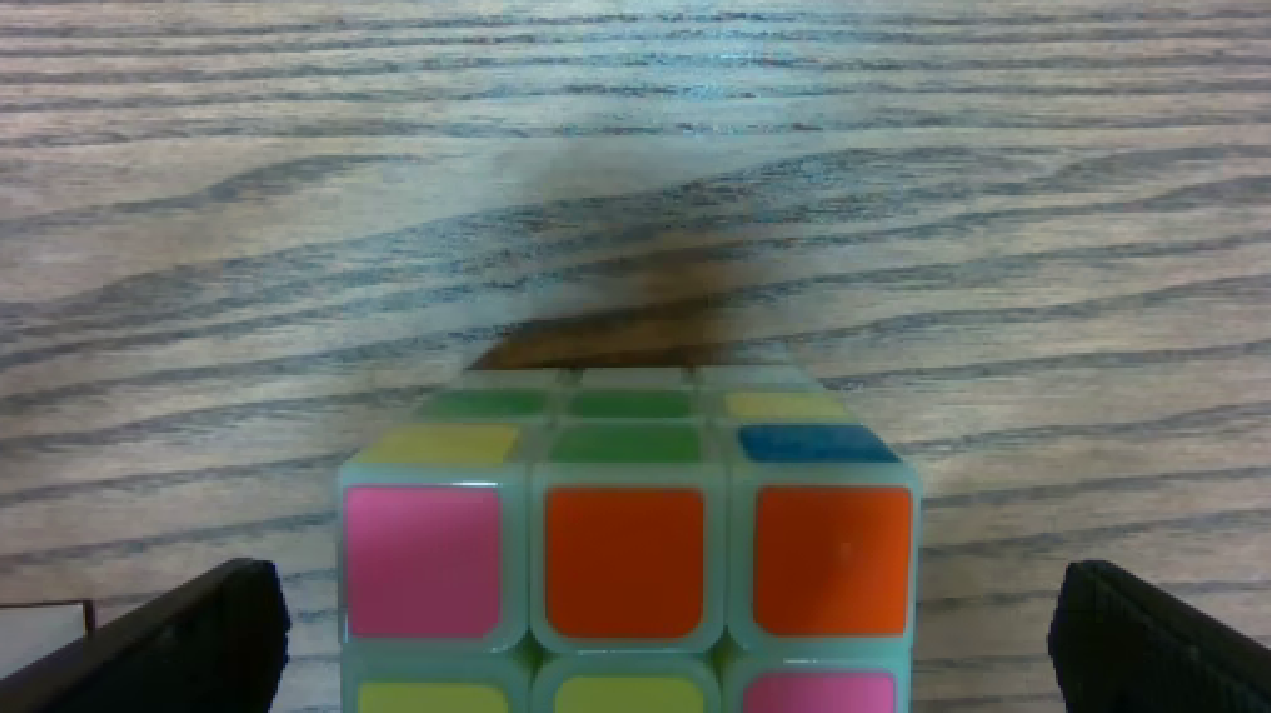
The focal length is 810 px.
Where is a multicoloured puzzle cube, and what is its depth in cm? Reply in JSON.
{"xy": [631, 529], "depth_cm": 7.5}
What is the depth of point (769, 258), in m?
0.129
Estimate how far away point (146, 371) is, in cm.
13.0
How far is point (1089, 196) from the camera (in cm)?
12.9
